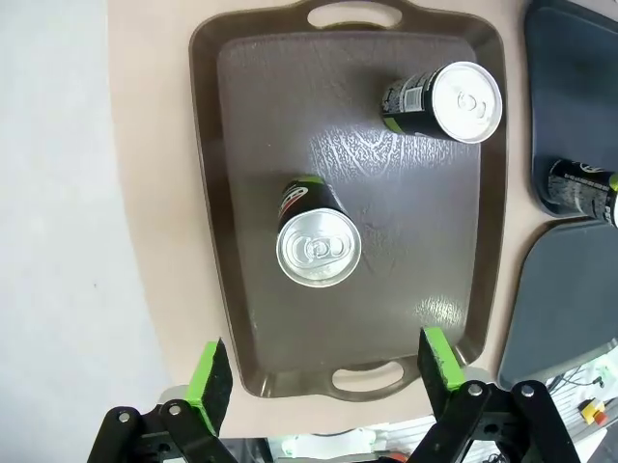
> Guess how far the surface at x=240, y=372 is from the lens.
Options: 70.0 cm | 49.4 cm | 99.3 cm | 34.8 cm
34.8 cm
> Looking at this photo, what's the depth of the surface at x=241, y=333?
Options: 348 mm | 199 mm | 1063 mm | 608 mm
348 mm
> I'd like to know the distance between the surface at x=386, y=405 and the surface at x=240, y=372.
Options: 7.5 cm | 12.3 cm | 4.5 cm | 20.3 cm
20.3 cm
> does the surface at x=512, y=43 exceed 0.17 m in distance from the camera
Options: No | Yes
Yes
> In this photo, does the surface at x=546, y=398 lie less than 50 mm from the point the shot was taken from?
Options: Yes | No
No
